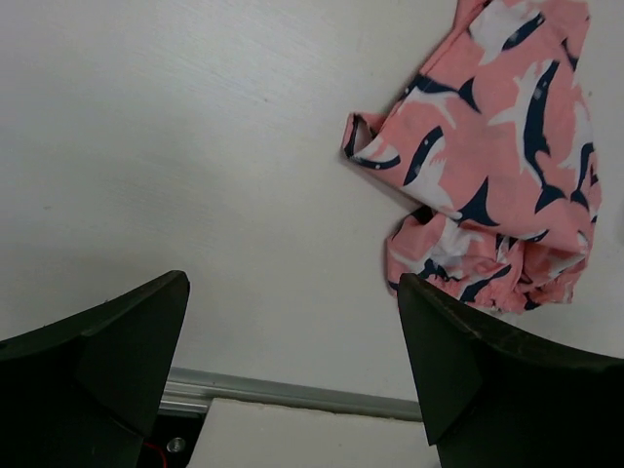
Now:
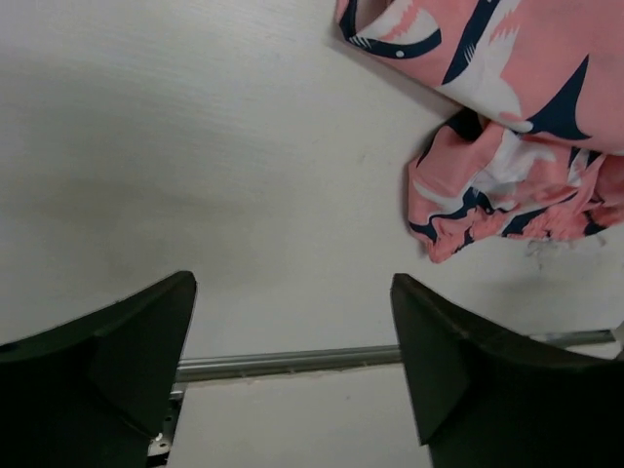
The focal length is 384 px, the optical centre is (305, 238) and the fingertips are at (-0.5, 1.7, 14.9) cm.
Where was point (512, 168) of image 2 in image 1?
[456, 245]
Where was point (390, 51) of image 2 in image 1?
[372, 165]
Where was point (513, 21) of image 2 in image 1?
[442, 155]
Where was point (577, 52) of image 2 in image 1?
[481, 174]
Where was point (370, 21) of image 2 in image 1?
[361, 148]
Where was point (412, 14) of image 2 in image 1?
[384, 146]
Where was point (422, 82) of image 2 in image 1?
[392, 184]
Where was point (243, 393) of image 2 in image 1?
[254, 416]
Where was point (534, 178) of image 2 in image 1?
[472, 253]
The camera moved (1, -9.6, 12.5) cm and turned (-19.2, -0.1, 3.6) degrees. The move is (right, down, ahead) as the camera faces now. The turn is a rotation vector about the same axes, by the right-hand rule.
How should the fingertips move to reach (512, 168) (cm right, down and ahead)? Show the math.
Match in image 1: (456, 245)
Lens distortion: small
Without the rotation = (456, 245) rotated by (19.2, 0.1, -3.6) degrees = (461, 102)
Parallax in y = 102 - 168 = -66 px
Pixels from centre = 102 - 238 = -136 px
Depth = (focal length · move down - pixels from centre · move ahead) / parallax = (384 · (-9.6) - (-136) · 12.5) / (-66) = (-3686.4 - (-1700)) / (-66) = -1986.4 / (-66) = 30.1 cm
Right of the camera ≈ 16.3 cm
Down from the camera ≈ -5.6 cm
Offset = (right, down, depth) - fingertips = (16.3, -5.6, 30.1) - (-0.5, 1.7, 14.9) = (16.8, -7.3, 15.2) cm
Between the fingers? no
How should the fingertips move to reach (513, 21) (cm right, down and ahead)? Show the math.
Match in image 1: (442, 155)
Lens distortion: small
Without the rotation = (442, 155) rotated by (19.2, 0.1, -3.6) degrees = (453, -7)
Parallax in x = 453 - 513 = -60 px
Pixels from centre = 453 - 305 = 148 px
Depth = (focal length · move right - pixels from centre · move ahead) / parallax = (384 · 1 - 148 · 12.5) / (-60) = (384 - 1850) / (-60) = -1466 / (-60) = 24.4 cm
Right of the camera ≈ 13.4 cm
Down from the camera ≈ -13.9 cm
Offset = (right, down, depth) - fingertips = (13.4, -13.9, 24.4) - (-0.5, 1.7, 14.9) = (13.9, -15.6, 9.5) cm
Between the fingers? no
